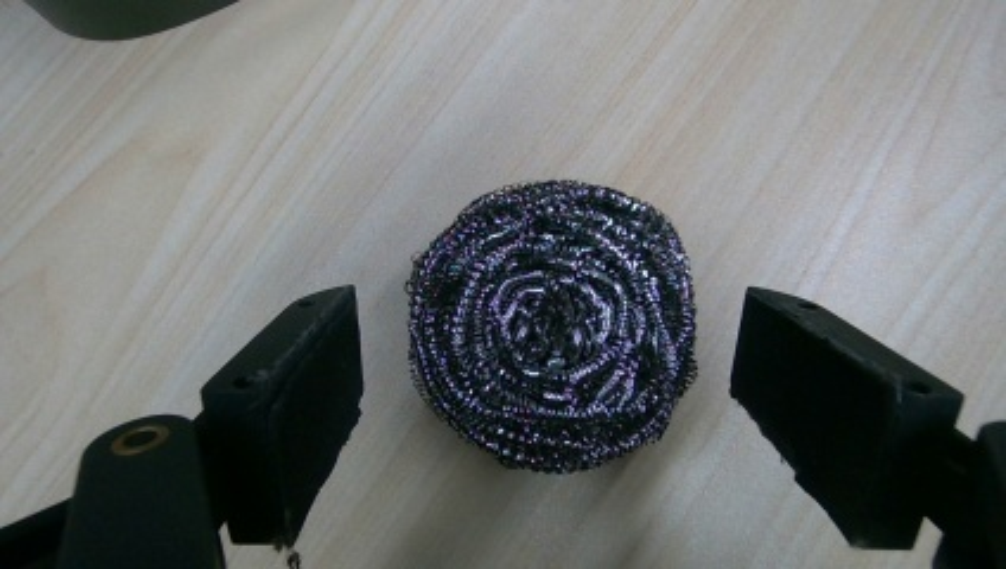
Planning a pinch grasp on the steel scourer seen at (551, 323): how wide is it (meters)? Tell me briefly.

The steel scourer seen at (551, 323) is roughly 0.054 meters across.

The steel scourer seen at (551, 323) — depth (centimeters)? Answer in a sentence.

Relative to the camera, the steel scourer seen at (551, 323) sits at a depth of 9.2 centimeters.

